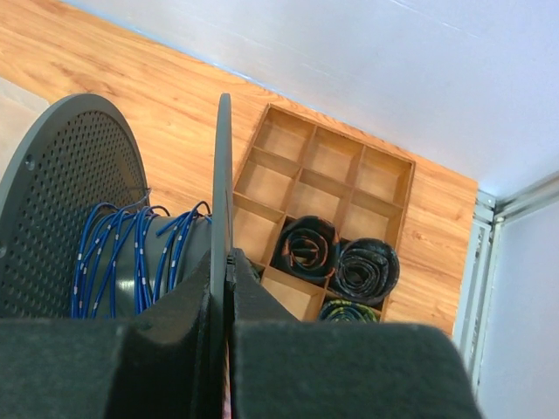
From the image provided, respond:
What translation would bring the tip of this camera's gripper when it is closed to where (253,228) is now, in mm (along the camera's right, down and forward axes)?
(-19, 10, 424)

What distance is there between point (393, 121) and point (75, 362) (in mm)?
674

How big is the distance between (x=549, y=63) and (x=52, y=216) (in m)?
0.574

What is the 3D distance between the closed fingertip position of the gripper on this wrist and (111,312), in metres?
0.052

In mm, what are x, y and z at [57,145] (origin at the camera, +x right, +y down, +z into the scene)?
(-80, -23, 128)

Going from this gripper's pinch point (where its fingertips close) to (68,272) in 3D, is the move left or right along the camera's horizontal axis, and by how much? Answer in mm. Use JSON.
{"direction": "left", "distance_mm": 61}

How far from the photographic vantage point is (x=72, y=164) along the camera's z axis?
0.138m

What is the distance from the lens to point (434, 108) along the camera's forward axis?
0.601 metres

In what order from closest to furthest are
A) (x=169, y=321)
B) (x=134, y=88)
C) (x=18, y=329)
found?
(x=18, y=329) → (x=169, y=321) → (x=134, y=88)

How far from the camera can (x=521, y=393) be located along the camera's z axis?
54.6cm

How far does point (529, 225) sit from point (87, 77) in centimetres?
78.3

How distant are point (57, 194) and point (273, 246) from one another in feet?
1.336

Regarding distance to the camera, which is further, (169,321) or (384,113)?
(384,113)

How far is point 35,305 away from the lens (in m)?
0.118

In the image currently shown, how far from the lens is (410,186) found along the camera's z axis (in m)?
0.609

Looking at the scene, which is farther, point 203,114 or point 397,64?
point 203,114

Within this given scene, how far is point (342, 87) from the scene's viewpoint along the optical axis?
626mm

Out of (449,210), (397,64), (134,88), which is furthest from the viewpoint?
(449,210)

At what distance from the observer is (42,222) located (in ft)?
0.392

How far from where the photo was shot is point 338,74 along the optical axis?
606mm

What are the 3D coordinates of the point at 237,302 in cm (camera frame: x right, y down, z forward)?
(-1.0, 2.2, 8.9)

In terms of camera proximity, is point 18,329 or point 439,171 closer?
point 18,329

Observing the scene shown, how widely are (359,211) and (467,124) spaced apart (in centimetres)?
21.0

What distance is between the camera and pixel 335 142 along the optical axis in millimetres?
639

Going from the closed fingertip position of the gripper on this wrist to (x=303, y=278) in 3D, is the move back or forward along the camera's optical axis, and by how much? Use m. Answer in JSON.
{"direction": "forward", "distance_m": 0.359}

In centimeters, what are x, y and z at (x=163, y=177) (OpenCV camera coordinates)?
(-18.1, -5.0, 57.3)

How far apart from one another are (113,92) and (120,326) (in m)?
0.668
